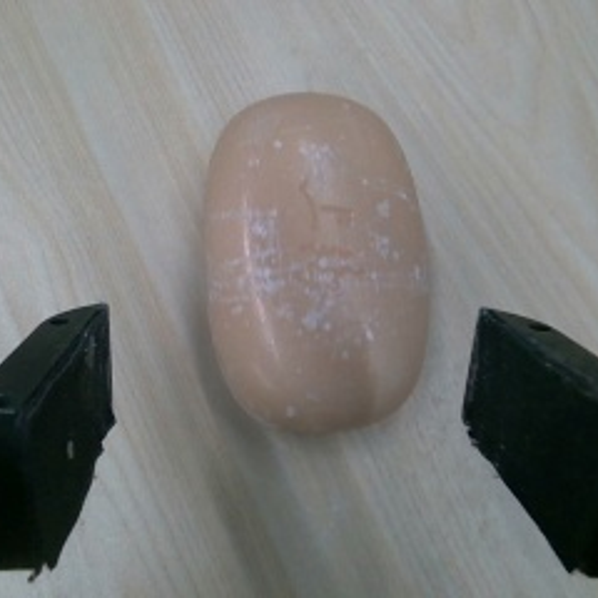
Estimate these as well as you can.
Before I go further, how long is the peach-coloured oval soap bar @ 315,242?
=> About 3.4 in
Jaw opening for the peach-coloured oval soap bar @ 315,242?
=> About 2.2 in
what depth is the peach-coloured oval soap bar @ 315,242 at
=> About 5.2 in
